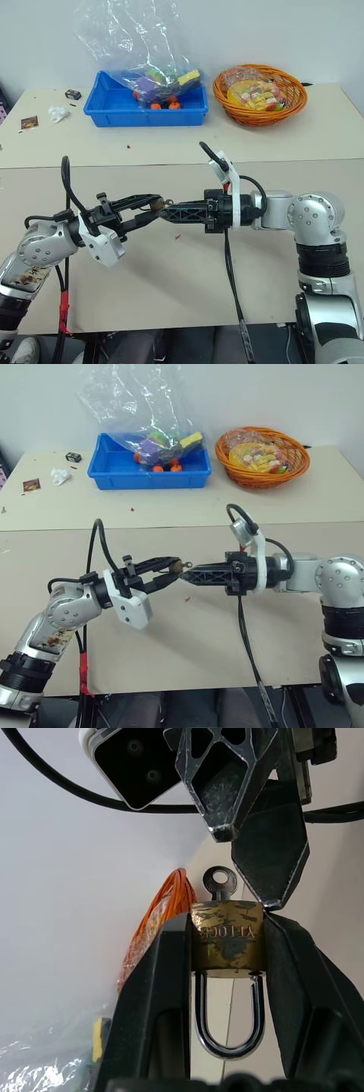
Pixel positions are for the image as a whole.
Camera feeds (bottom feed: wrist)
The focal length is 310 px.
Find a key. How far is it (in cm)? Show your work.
Location: (220, 885)
Edges: (203, 882), (237, 882)
Size in the image = 237 - 203 = 34 px
Real size ≈ 1.2 cm
Distance from the camera = focal length · real size / size in the image = 310 · 1.2 / 34 = 10.9 cm
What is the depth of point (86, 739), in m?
0.152
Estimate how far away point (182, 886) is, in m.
0.536
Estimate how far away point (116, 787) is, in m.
0.167
